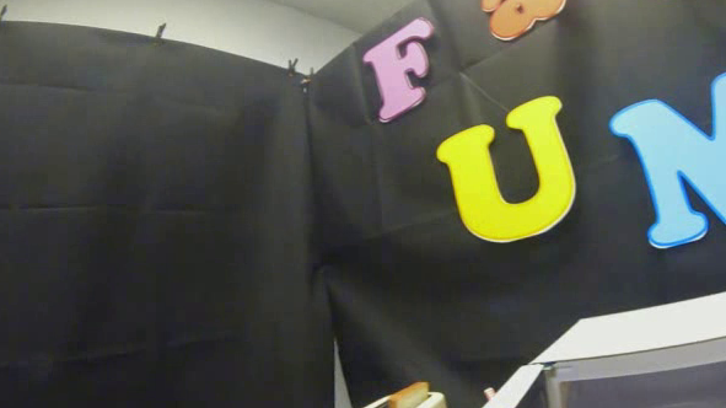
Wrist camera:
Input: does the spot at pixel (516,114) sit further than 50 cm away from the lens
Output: Yes
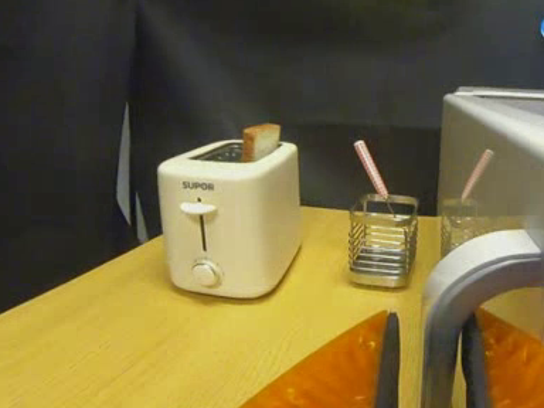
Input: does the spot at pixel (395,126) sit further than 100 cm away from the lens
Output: No
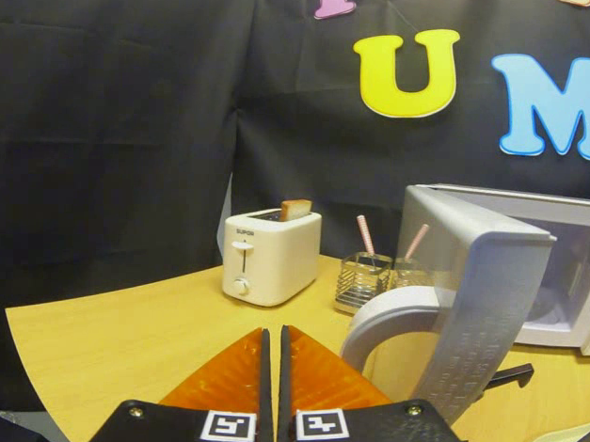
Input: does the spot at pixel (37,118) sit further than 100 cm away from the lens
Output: No
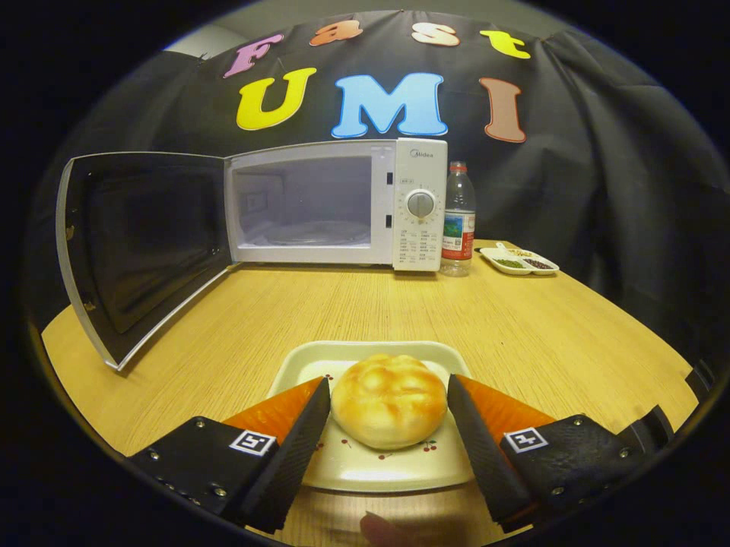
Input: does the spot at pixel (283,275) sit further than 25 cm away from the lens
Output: Yes
